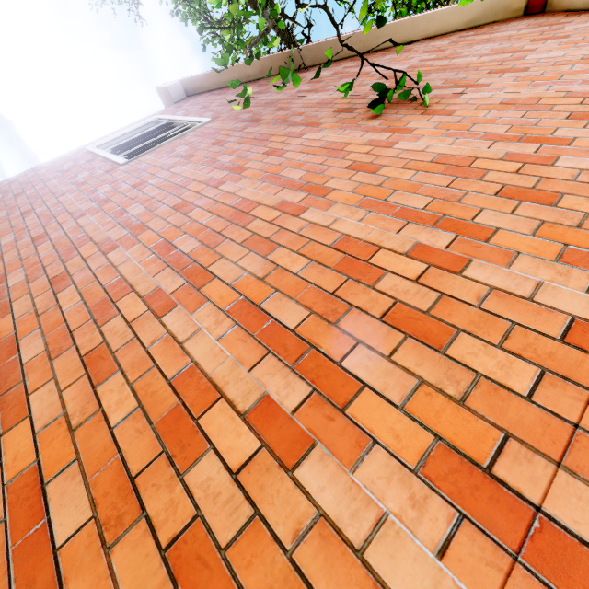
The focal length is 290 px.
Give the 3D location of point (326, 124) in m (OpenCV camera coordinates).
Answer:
(0.31, -1.68, 2.91)

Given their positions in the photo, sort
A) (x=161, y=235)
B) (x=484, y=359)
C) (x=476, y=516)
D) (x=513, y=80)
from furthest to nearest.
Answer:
(x=513, y=80), (x=161, y=235), (x=484, y=359), (x=476, y=516)

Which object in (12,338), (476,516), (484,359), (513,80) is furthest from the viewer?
(513,80)

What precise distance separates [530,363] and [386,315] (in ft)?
1.54

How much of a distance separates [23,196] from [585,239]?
5413mm

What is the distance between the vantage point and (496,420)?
84cm

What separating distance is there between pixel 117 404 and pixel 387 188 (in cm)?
182

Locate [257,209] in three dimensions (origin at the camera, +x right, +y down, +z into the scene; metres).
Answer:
(-0.26, -0.59, 2.05)

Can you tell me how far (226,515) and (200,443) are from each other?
0.79 feet

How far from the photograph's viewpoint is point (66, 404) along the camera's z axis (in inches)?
49.4

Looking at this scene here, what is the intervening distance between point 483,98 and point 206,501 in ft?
10.8

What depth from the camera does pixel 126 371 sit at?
1.30 meters

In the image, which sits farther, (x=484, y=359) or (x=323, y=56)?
(x=323, y=56)

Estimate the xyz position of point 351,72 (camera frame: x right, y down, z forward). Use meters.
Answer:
(0.80, -3.16, 4.18)

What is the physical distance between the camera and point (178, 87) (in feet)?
19.2

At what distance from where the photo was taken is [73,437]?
44.6 inches

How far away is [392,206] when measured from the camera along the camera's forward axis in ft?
5.53

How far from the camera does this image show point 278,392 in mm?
1061

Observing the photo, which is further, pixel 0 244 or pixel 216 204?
pixel 0 244

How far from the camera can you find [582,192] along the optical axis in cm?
140

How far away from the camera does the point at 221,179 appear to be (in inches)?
101

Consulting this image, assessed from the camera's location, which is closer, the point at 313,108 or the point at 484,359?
the point at 484,359

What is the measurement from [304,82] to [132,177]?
2.98 meters
